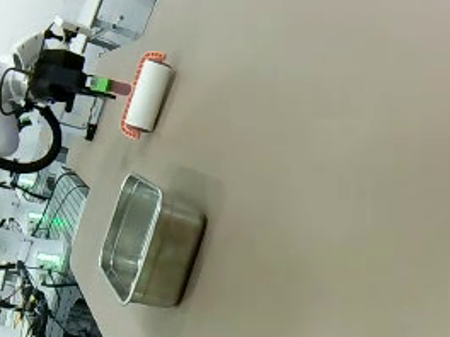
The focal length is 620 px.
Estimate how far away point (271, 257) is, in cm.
49.6
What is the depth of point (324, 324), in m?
0.41
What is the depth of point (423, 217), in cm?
35.3
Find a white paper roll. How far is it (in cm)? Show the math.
Location: (152, 84)
Endpoints: (136, 128), (160, 63)
Size in the image = √((160 - 136)² + (128 - 63)²) = 69 px
Actual size ≈ 10.4 cm
Depth = focal length × actual size / size in the image = 620 × 10.4 / 69 = 93.4 cm
